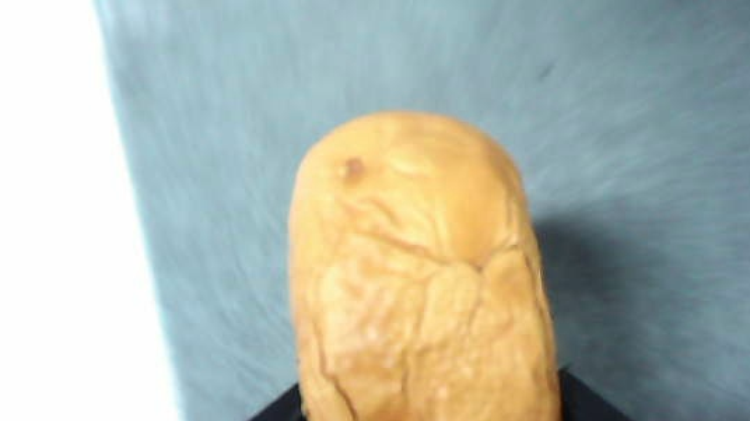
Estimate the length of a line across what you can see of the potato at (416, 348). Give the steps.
Real size: about 4.3 cm
Edges: (298, 362), (552, 334)
Size in pixels = sqrt((552 - 298)^2 + (362 - 334)^2) = 256 px
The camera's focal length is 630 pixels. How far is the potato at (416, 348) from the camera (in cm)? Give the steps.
Depth = focal length * real size / size in pixels = 630 * 4.3 / 256 = 10.6 cm
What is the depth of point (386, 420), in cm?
9.9
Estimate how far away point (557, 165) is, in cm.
19.8
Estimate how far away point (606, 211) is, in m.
0.193
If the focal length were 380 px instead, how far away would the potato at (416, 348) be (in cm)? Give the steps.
Depth = focal length * real size / size in pixels = 380 * 4.3 / 256 = 6.4 cm
